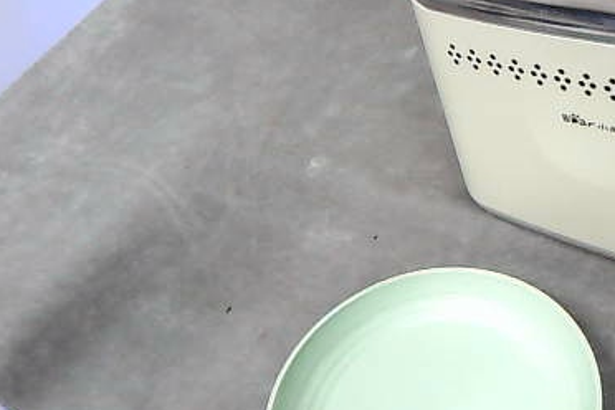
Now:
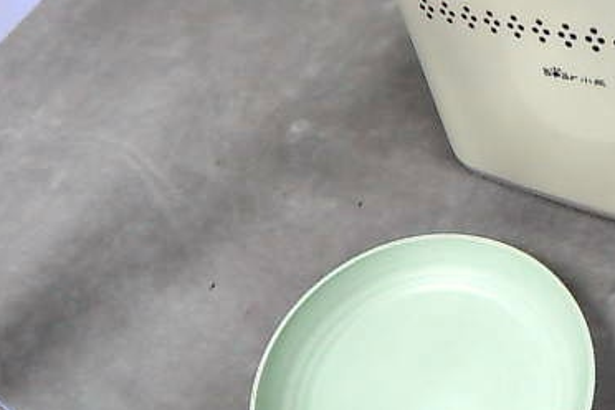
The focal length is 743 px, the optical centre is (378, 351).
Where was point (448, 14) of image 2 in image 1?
[475, 60]
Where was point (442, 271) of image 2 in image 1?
[454, 303]
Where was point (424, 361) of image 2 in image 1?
[434, 388]
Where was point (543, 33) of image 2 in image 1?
[564, 82]
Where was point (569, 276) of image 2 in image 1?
[578, 313]
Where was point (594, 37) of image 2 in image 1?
[613, 87]
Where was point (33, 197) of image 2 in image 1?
[54, 218]
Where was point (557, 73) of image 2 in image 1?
[576, 120]
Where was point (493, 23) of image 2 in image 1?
[517, 71]
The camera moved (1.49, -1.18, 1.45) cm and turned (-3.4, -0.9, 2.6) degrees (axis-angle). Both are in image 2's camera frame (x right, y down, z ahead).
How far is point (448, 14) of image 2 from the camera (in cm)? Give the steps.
In image 1: (475, 60)
Lens distortion: small
With the camera's turn undone = (475, 60) rotated by (3.4, 0.9, -2.6) degrees = (475, 3)
Disparity in x = 475 − 448 = 27 px
Pixels from centre = 475 − 378 = 97 px
Depth = (focal length × move right − pixels from centre × move ahead) ÷ disparity = (743 × 1.49 − 97 × 1.45) ÷ 27 = (1107.07 − 140.65) ÷ 27 = 966.42 ÷ 27 = 35.8 cm
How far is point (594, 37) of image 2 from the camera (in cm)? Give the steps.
In image 1: (613, 87)
Lens distortion: small
With the camera's turn undone = (613, 87) rotated by (3.4, 0.9, -2.6) degrees = (618, 24)
Disparity in x = 618 − 594 = 24 px
Pixels from centre = 618 − 378 = 240 px
Depth = (focal length × move right − pixels from centre × move ahead) ÷ disparity = (743 × 1.49 − 240 × 1.45) ÷ 24 = (1107.07 − 348) ÷ 24 = 759.07 ÷ 24 = 31.6 cm
